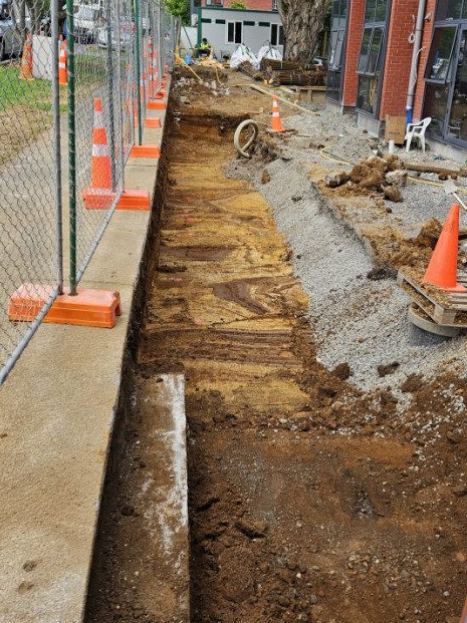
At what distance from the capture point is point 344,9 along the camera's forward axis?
15.7m

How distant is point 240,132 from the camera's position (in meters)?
14.4

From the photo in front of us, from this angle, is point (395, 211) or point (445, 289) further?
point (395, 211)

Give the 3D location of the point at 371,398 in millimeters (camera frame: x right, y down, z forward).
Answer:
(984, 619, 4296)

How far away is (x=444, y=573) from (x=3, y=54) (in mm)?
3269

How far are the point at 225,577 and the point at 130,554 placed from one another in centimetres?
57

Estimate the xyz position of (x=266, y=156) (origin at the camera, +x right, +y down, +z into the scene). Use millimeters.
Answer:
(673, -3160, 11966)

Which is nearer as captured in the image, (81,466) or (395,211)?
(81,466)

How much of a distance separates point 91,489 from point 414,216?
227 inches

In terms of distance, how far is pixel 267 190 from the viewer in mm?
10379

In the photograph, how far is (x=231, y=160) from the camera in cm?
1300

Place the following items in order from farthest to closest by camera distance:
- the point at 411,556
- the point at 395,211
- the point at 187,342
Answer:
the point at 395,211 > the point at 187,342 > the point at 411,556

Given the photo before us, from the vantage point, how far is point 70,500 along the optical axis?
2364 millimetres

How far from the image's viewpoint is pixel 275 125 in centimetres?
1351

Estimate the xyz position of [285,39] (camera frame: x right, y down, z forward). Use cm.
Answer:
(237, -1240, 2642)

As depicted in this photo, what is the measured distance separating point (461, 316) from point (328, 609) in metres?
2.36

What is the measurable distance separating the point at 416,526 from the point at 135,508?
58.0 inches

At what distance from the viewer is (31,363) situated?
126 inches

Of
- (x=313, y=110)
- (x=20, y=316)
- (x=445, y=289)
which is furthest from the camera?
(x=313, y=110)

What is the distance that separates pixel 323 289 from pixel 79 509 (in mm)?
4294

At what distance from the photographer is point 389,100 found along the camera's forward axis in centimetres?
1247

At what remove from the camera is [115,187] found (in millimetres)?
5957
